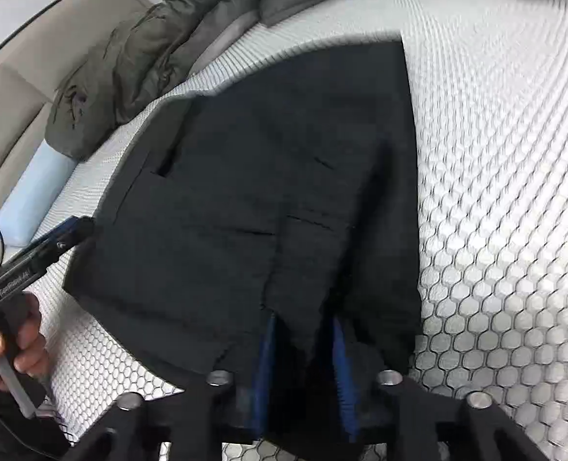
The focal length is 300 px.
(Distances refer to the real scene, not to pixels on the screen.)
**distance from the spot at pixel (100,53) to the spot at pixel (114,412)?**
37.1 in

**The spot at pixel (100,53): more than 50 in from the lens or not? Reply YES or NO.**
NO

**What is the distance between the camera and the spot at pixel (229,367)?**
3.2 in

**Is the spot at pixel (176,401) more remote from the camera than the spot at pixel (234,15)? Reply YES or NO.**
NO

**how far between the spot at pixel (234,15) and the spot at pixel (123,141)**
14.6 in

**In this image, which is closer: the spot at pixel (123,141) or the spot at pixel (114,412)?**
The spot at pixel (114,412)

**Report the point-to-point distance between the spot at pixel (357,373) and the spot at pixel (229,367).**
1.5 in

**Give me the range from the camera to the spot at pixel (357,373).**
2.9 in

